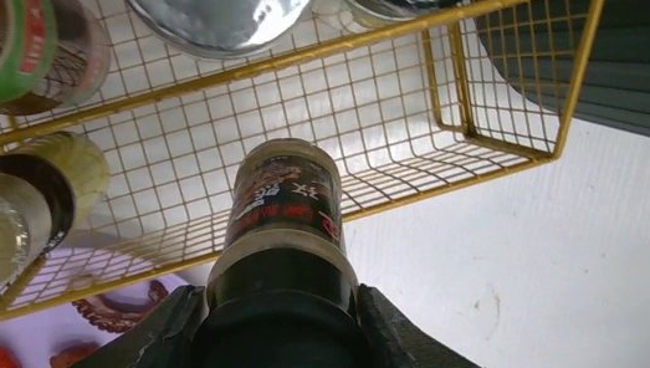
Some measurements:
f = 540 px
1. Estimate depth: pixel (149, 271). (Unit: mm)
233 mm
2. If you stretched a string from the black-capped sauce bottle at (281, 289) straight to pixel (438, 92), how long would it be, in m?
0.264 m
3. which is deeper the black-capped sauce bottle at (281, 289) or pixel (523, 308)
pixel (523, 308)
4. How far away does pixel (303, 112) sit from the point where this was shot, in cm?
34.0 cm
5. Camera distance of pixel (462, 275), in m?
0.386 m
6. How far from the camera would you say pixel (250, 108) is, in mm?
332 mm
